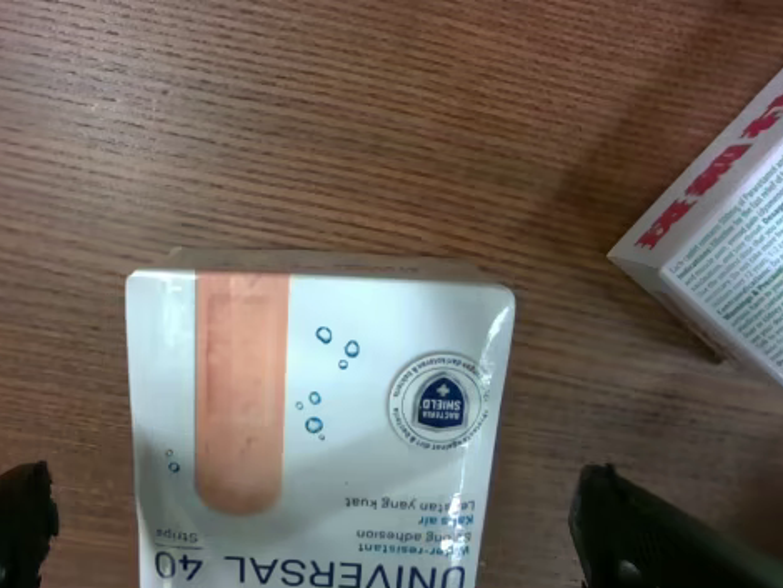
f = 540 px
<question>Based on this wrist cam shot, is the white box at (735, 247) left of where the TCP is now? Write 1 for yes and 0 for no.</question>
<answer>0</answer>
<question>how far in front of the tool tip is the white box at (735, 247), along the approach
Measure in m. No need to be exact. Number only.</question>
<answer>0.04</answer>
